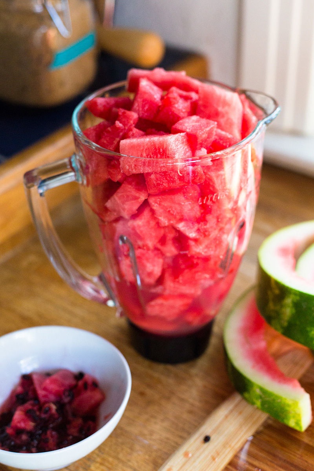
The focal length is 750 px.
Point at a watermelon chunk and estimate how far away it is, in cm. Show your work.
Position in the image: (152, 152)
Edge pixels: (120, 159), (188, 144)
Span in pixels = sqrt((188 - 120)**2 + (159 - 144)**2) = 70 px
Physical span ~ 5.1 cm
Depth = focal length * physical span / span in pixels = 750 * 5.1 / 70 = 54.6 cm
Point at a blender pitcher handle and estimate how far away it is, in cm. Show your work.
Position in the image: (49, 233)
Edge pixels: (37, 168), (87, 298)
Span in pixels = sqrt((87 - 37)**2 + (298 - 168)**2) = 139 px
Physical span ~ 12.1 cm
Depth = focal length * physical span / span in pixels = 750 * 12.1 / 139 = 65.3 cm
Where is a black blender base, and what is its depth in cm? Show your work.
Position in the image: (170, 344)
Edge pixels: (132, 344), (207, 344)
Span in pixels = 207 - 132 = 75 px
Physical span ~ 6.6 cm
Depth = focal length * physical span / span in pixels = 750 * 6.6 / 75 = 66.0 cm
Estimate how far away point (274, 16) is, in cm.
87.9
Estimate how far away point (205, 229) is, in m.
0.574
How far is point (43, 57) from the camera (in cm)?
84.3
